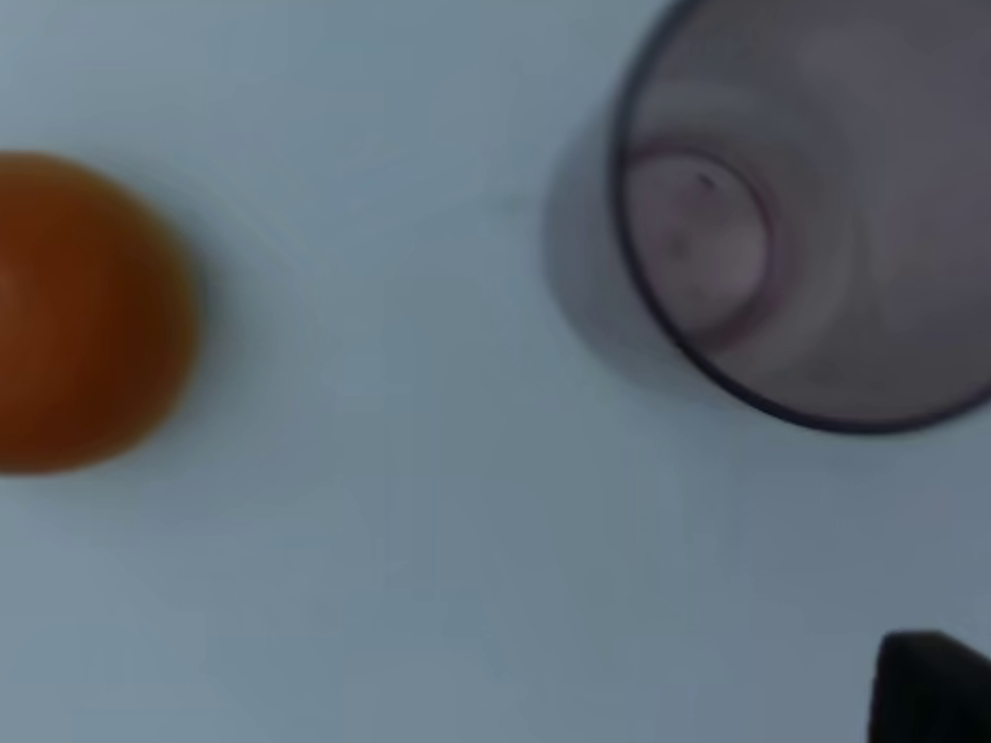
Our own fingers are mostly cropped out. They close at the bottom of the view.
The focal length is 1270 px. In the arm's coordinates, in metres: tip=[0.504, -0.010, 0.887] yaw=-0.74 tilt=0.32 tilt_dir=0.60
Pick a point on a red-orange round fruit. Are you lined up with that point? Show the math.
Red-orange round fruit: at (20, 299)
Where the gripper would land: (302, 466)
Offset right in the picture ≈ -0.052 m
Offset up in the picture ≈ 0.039 m
Picture right, in the arm's axes = (cos(yaw), sin(yaw)) = (cos(-0.74), sin(-0.74)) = (0.738, -0.674)
Picture up, in the arm's axes = (-sin(yaw), cos(yaw)) = (0.674, 0.738)
Move = offset right × picture right + offset up × picture up = -0.052 × (0.738, -0.674) + 0.039 × (0.674, 0.738) = (-0.012, 0.064) m
Goal = tip + move = (0.504, -0.010) + (-0.012, 0.064) = (0.492, 0.054) m
Distance to move = √((-0.012)² + 0.064²) = 0.065 m
Lined up (within 0.02 m)? 0.065 ≥ 0.02, so no
